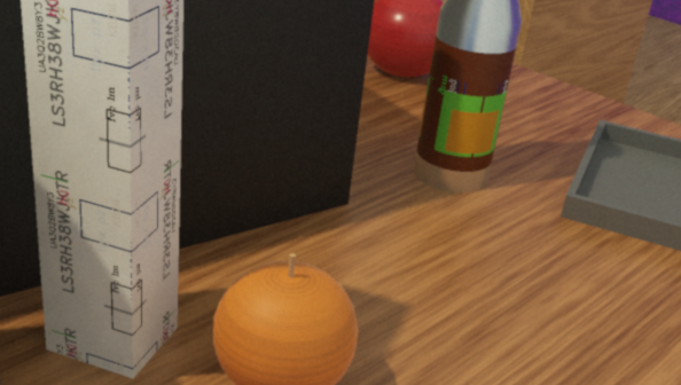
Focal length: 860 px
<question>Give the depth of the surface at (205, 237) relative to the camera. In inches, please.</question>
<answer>18.4 inches.</answer>
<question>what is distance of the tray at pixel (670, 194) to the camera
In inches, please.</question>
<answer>Roughly 22.7 inches from the viewpoint.</answer>
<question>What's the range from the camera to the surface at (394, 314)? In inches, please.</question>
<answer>Looks like 16.9 inches.</answer>
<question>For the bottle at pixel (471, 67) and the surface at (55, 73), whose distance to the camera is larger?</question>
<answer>The bottle at pixel (471, 67) is the farther one.</answer>
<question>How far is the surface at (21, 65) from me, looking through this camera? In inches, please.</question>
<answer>The depth is 14.3 inches.</answer>
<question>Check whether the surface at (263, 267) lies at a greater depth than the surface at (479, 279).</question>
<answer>No</answer>
